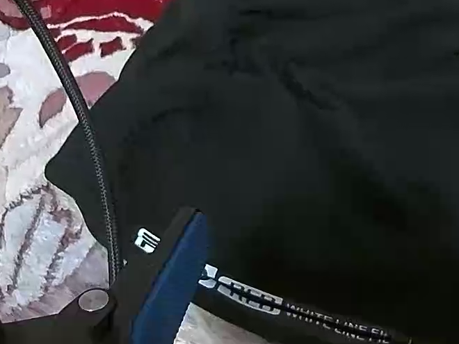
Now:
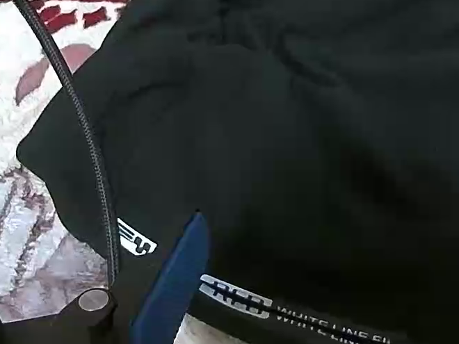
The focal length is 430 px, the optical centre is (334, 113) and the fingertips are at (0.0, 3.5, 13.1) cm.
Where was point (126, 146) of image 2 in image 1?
[152, 168]
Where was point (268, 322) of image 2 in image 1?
[279, 318]
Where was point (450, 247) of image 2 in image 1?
[447, 251]
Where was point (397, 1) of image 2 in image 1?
[391, 30]
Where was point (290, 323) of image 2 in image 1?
[298, 319]
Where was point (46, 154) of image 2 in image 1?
[74, 173]
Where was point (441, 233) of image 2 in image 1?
[440, 240]
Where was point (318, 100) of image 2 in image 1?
[322, 122]
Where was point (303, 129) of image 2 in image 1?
[309, 149]
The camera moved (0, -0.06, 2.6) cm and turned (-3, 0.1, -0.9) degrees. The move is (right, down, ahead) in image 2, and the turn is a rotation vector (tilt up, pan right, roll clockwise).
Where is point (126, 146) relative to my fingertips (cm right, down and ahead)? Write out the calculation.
Same point in image 1: (152, 168)
Lens distortion: too large to triangulate
Depth ≈ 17.6 cm
Right of the camera ≈ -9.3 cm
Down from the camera ≈ 1.5 cm
From the fingertips = (right, down, depth) - fingertips = (-9.3, 1.5, 17.6) - (0.0, 3.5, 13.1) = (-9.3, -2.0, 4.5) cm
Between the fingers? no
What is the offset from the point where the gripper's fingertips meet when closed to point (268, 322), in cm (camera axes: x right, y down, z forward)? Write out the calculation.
Same point in image 1: (279, 318)
Lens distortion: significant, but it mostly cancels in the depth
Without the rotation = (279, 318) rotated by (3, -0.1, 0.9) degrees = (277, 290)
Parallax in y = 290 - 322 = -32 px
Pixels from centre = 290 - 113 = 177 px
Depth = (focal length · move down - pixels from centre · move ahead) / parallax = (430 · (-0.06) - 177 · 2.6) / (-32) = (-25.8 - 460.2) / (-32) = -486 / (-32) = 15.2 cm
Right of the camera ≈ -2.6 cm
Down from the camera ≈ 8.1 cm
From the fingertips = (right, down, depth) - fingertips = (-2.6, 8.1, 15.2) - (0.0, 3.5, 13.1) = (-2.6, 4.6, 2.1) cm
Between the fingers? no
